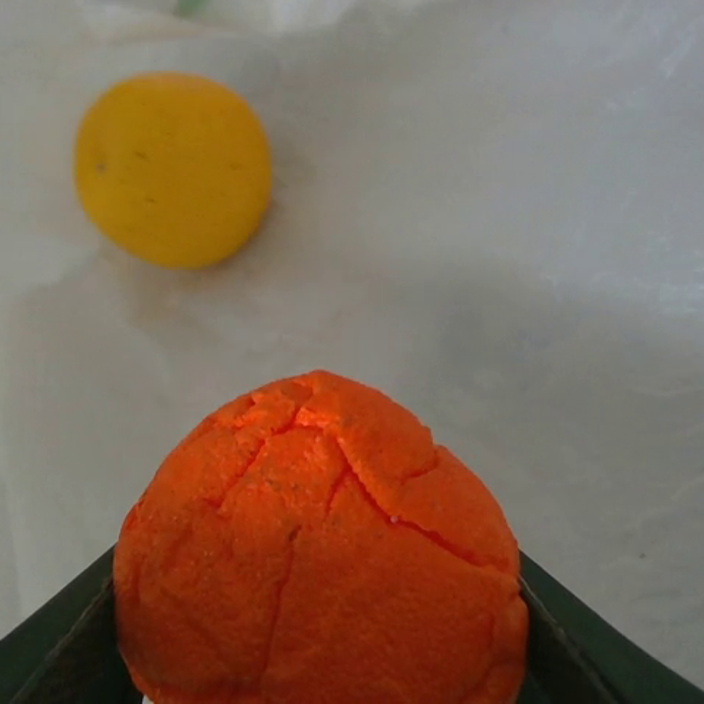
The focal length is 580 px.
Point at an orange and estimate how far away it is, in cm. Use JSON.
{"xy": [317, 556], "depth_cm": 7.1}
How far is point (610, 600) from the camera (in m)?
0.140
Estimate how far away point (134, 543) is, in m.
0.077
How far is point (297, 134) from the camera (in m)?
0.270
